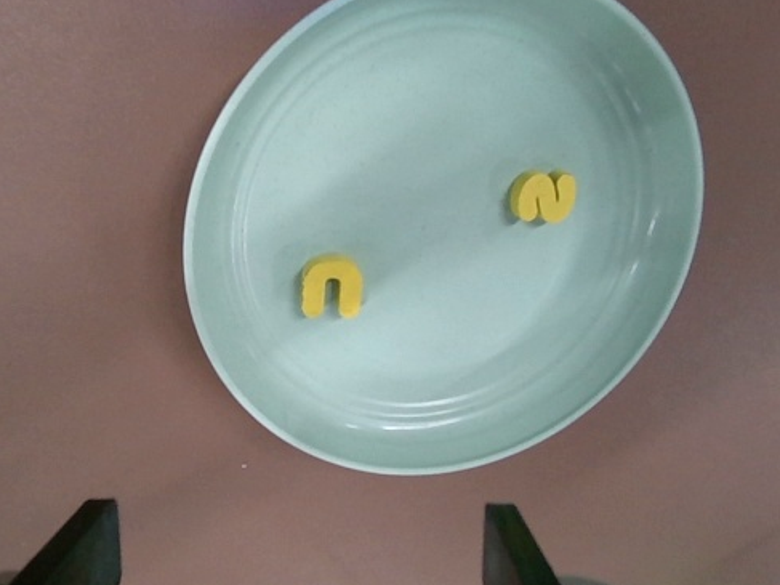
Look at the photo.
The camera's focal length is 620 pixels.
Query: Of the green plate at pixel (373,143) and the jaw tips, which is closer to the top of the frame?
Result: the green plate at pixel (373,143)
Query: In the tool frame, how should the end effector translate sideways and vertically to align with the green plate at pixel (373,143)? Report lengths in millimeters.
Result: 21 millimeters to the right / 106 millimeters up
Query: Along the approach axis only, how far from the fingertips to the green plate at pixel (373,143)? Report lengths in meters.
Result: 0.077 meters
